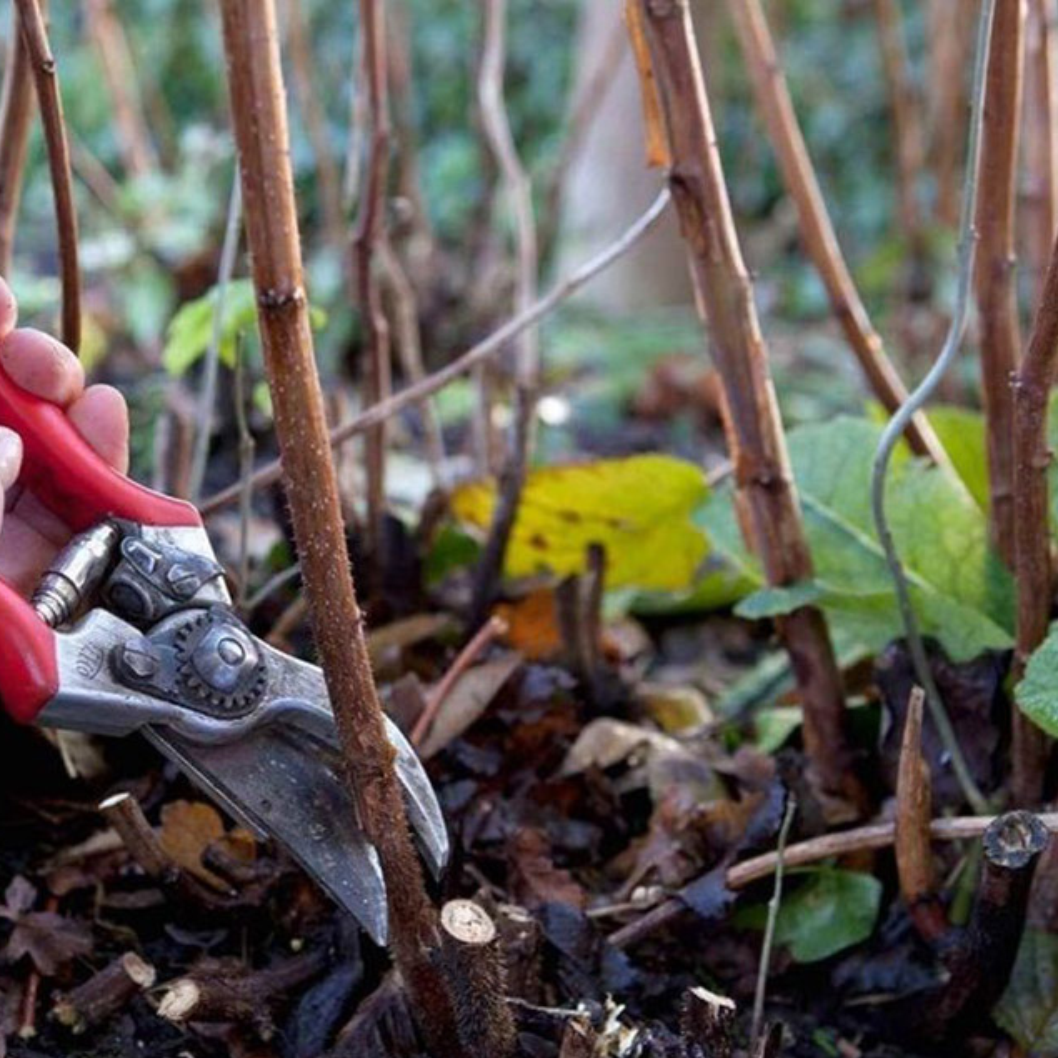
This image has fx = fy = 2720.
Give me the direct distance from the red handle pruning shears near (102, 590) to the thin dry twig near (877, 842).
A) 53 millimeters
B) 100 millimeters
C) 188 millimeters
C
